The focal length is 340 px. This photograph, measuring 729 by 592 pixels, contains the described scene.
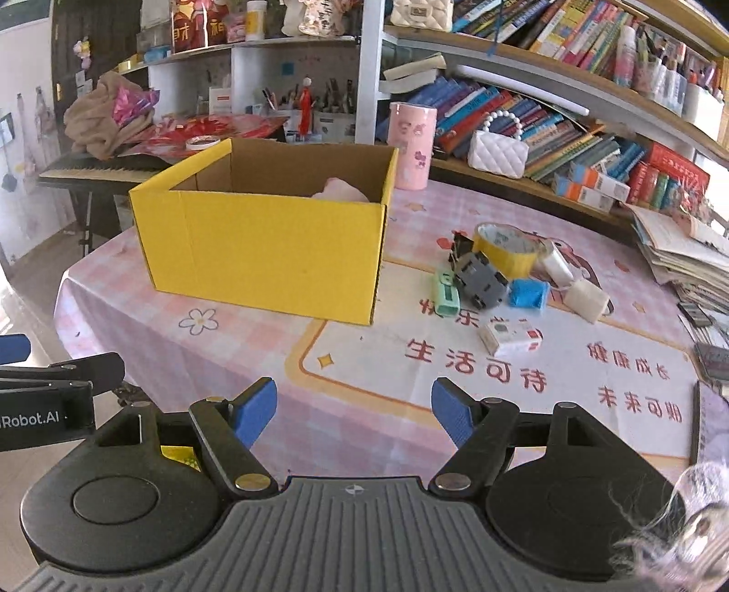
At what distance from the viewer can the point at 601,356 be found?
0.298 metres

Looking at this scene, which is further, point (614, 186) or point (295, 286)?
point (614, 186)

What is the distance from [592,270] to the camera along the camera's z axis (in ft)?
1.472

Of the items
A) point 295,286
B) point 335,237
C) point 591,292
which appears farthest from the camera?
point 591,292

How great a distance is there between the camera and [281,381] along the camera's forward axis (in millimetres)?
260

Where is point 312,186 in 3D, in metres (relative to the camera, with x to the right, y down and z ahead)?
(-0.054, -0.161, 0.453)

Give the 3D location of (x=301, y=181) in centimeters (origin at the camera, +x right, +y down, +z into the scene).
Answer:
(-7.0, -16.9, 45.2)

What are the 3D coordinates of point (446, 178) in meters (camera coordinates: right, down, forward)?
(0.214, -0.280, 0.715)

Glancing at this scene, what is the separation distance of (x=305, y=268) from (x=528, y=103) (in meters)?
0.662

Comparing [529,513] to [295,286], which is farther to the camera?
[295,286]

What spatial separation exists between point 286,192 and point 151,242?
0.223m

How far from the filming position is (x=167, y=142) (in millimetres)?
676

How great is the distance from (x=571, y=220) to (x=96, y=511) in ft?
2.717

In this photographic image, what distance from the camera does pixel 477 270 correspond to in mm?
332

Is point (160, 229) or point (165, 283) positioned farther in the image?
point (165, 283)

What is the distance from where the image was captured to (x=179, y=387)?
0.327 metres

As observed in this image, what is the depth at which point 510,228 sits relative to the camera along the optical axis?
428 mm

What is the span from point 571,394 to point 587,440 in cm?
24.4

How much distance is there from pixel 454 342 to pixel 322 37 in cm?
71.3

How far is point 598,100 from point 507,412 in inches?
35.36

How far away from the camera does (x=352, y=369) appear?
27.6 cm

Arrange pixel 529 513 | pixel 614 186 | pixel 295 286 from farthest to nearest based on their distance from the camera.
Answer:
pixel 614 186, pixel 295 286, pixel 529 513

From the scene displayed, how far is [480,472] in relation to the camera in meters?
0.058
